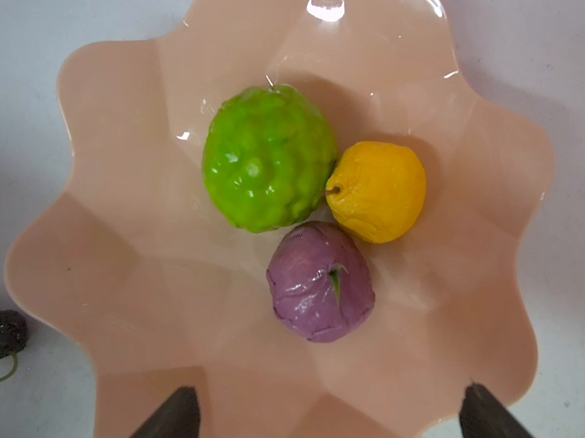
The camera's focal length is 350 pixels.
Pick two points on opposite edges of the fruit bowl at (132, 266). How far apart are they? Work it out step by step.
Physical span ~ 23.3 cm
Edge pixels: (72, 168), (519, 295)
Apparent span = sqrt((519 - 72)**2 + (295 - 168)**2) = 465 px
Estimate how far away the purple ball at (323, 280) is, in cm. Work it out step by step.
Physical span ~ 4.9 cm
Edge pixels: (271, 293), (368, 270)
Apparent span = sqrt((368 - 271)**2 + (293 - 270)**2) = 100 px
Depth = focal length * physical span / apparent span = 350 * 4.9 / 100 = 17.2 cm
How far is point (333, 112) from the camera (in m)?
0.221
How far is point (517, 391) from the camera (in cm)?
15.0
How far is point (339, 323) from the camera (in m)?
0.169
